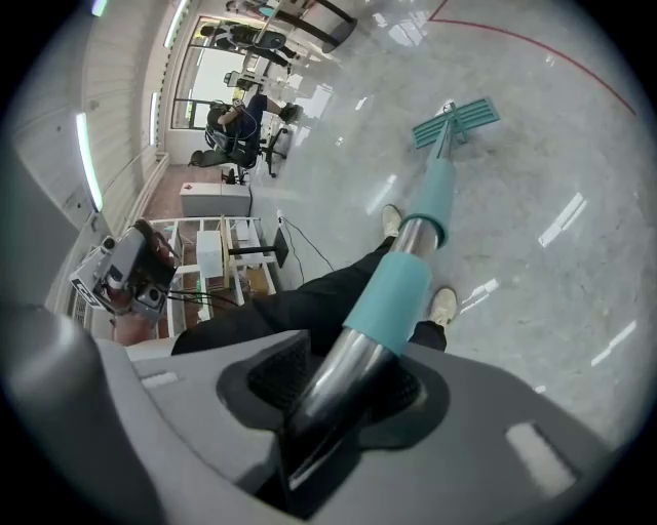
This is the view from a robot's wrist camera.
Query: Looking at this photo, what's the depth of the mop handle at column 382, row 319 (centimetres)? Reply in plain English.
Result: Around 6.8 centimetres.
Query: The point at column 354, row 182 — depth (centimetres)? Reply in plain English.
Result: Estimated at 90.1 centimetres.
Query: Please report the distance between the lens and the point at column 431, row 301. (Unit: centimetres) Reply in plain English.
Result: Looks like 63.7 centimetres.
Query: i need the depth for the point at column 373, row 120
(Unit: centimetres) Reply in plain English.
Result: That's 71.4 centimetres.
